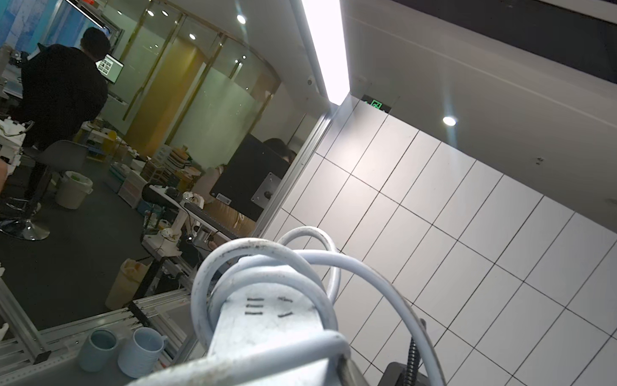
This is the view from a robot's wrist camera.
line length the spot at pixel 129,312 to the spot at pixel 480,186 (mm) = 1101
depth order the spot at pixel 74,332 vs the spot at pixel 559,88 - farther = spot at pixel 559,88
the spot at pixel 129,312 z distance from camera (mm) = 897
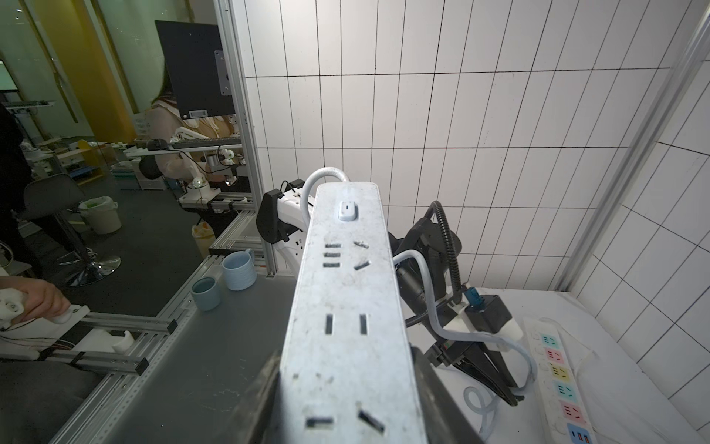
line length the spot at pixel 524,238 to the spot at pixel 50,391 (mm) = 1299
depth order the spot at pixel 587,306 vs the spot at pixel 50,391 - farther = spot at pixel 587,306
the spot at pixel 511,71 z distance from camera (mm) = 587
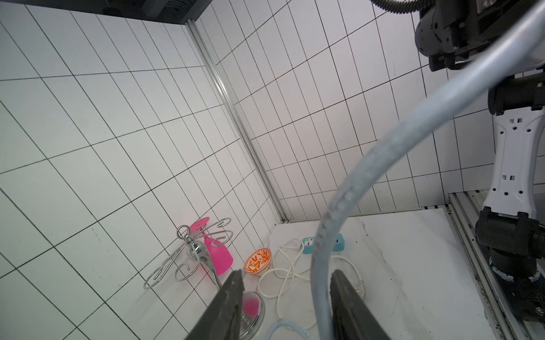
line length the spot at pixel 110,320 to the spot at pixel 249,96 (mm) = 747
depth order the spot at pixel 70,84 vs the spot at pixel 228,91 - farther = spot at pixel 228,91
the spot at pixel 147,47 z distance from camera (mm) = 610
